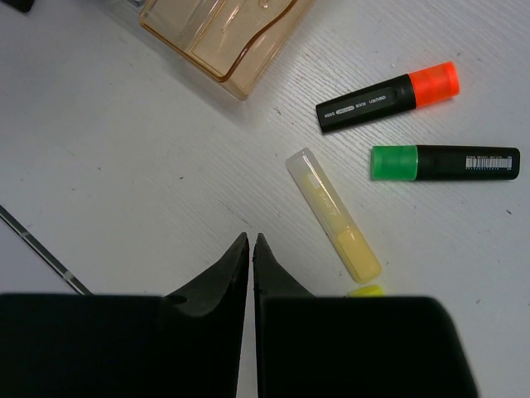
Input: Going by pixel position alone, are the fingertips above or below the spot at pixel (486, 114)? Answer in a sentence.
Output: In the picture, the fingertips are below the spot at pixel (486, 114).
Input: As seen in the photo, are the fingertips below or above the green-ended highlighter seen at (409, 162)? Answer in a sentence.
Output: The fingertips appear below the green-ended highlighter seen at (409, 162) in the photo.
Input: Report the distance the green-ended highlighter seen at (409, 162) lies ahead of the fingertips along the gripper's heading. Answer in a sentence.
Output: For the fingertips to be even with the green-ended highlighter seen at (409, 162), the arm must advance 97mm.
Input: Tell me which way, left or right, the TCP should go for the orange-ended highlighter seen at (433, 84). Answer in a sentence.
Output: Aligning the TCP with the orange-ended highlighter seen at (433, 84) requires a shift to the right.
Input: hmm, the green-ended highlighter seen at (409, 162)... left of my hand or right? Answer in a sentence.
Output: With the gripper as reference, the green-ended highlighter seen at (409, 162) sits to the right.
